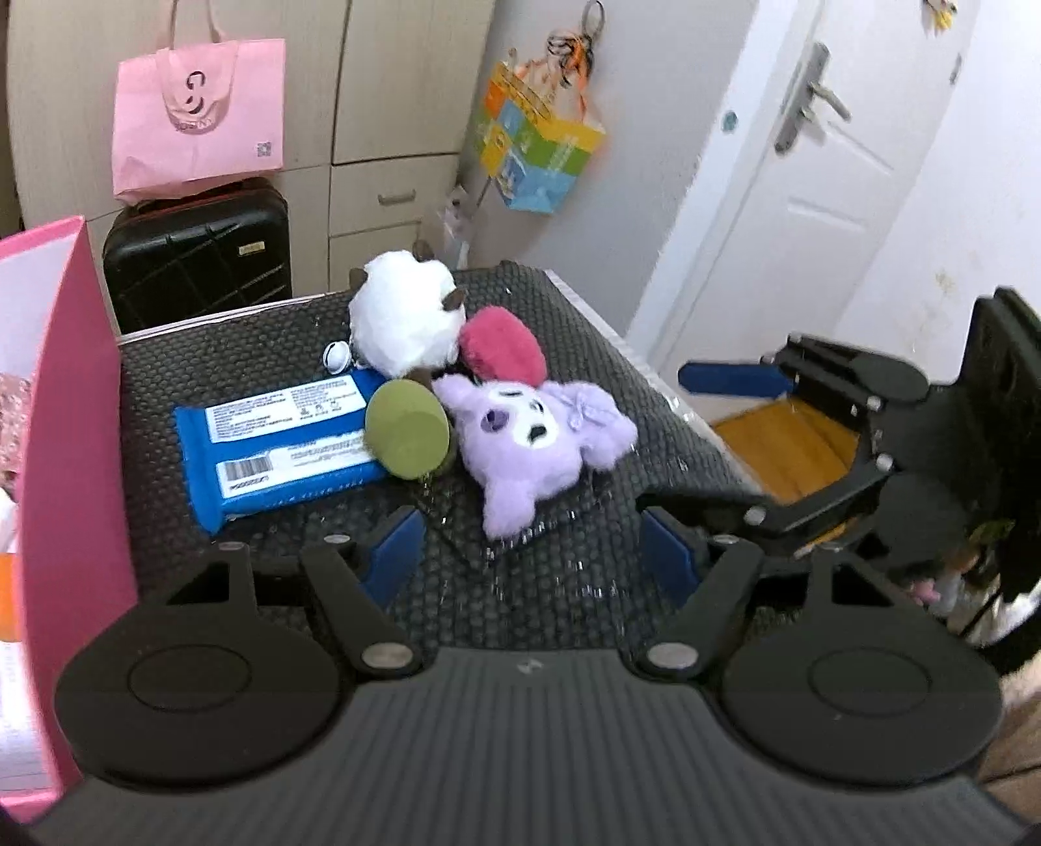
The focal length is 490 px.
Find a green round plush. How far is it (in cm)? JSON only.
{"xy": [406, 421], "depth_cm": 21.9}
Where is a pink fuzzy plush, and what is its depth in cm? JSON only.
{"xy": [500, 347], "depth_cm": 28.2}
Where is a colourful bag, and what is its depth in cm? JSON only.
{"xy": [533, 148], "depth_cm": 73.6}
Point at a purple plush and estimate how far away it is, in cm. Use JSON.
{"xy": [526, 442], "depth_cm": 23.5}
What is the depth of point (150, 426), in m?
0.223
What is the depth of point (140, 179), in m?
0.533
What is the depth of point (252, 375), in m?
0.273
